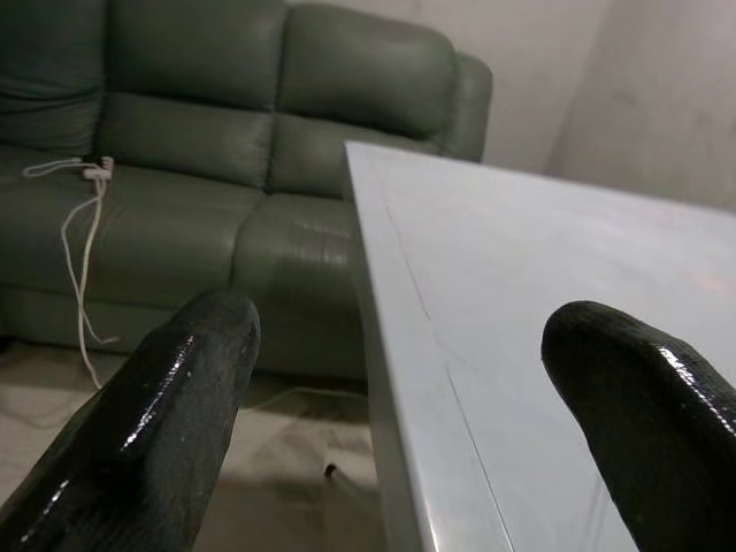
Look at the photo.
the surface at <27, 214> distance from lens - 88.6 cm.
farther from viewpoint the surface at <634, 338> vs the surface at <399, 248> - The surface at <399, 248>.
the surface at <412, 251> camera distance - 40.5 cm.
the surface at <477, 183> depth estimate - 69.6 cm.
depth difference (the surface at <52, 271> farther than the surface at <466, 246>) - 45.3 cm.
